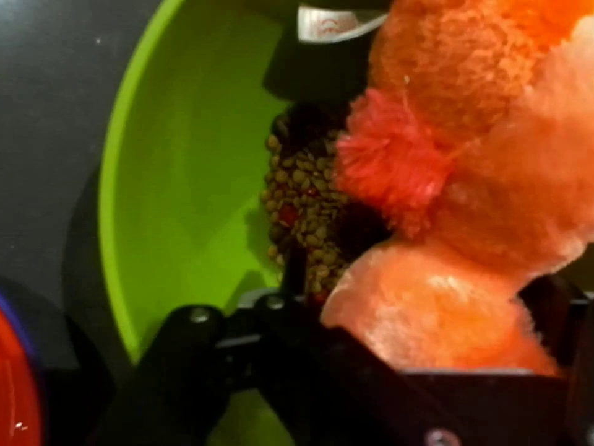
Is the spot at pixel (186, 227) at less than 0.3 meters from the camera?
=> yes
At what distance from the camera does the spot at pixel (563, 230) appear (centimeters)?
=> 10.7
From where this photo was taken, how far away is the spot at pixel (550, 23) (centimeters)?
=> 10.2
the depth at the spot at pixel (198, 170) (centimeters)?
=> 16.2
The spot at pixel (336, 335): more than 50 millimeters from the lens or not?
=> yes
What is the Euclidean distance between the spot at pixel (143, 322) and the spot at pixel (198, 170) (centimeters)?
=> 6.0
